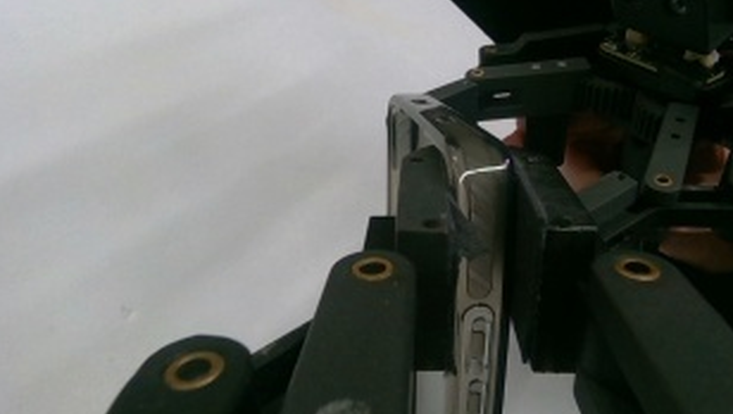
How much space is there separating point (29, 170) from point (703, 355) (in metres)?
0.25

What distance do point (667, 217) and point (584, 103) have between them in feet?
0.20

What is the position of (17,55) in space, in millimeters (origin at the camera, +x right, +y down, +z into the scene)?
(-160, -70, 250)

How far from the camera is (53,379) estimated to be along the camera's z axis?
196 millimetres

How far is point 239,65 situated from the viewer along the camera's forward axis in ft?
1.03

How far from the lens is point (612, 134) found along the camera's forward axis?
202 mm

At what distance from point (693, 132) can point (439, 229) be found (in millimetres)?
136

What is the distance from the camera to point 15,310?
20.1 centimetres

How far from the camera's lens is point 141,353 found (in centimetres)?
21.4

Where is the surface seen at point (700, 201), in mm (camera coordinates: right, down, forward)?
(111, -2, 161)

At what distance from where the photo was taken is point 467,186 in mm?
89

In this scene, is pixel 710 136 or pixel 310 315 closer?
pixel 710 136

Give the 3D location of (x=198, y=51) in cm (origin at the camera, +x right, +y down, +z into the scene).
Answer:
(-9.6, -9.0, 30.4)

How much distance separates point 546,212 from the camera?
0.08 metres

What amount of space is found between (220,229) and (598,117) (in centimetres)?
17.9

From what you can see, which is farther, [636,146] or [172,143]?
[172,143]

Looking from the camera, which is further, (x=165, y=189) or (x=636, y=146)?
(x=165, y=189)

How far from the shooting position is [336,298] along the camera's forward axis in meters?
0.07

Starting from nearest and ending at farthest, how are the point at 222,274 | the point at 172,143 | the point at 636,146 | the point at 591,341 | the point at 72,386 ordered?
the point at 591,341 < the point at 636,146 < the point at 72,386 < the point at 222,274 < the point at 172,143

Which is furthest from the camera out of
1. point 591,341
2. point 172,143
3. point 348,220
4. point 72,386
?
point 348,220

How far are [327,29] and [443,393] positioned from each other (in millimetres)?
321

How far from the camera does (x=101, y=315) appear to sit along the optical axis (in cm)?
21.4

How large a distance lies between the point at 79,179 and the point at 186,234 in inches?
1.96
